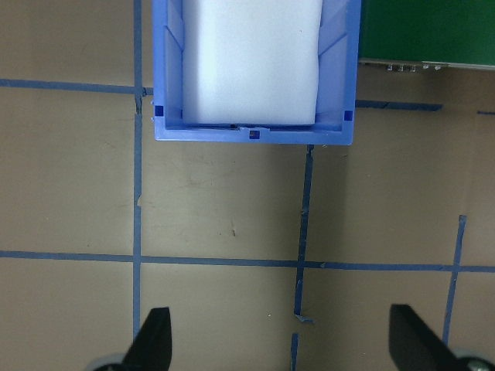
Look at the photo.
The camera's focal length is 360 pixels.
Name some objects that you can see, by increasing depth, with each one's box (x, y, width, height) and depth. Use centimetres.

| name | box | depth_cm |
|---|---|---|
| blue plastic bin | [152, 0, 208, 145] | 36.8 |
| green board | [360, 0, 135, 66] | 41.7 |
| white foam sheet | [183, 0, 139, 125] | 44.7 |

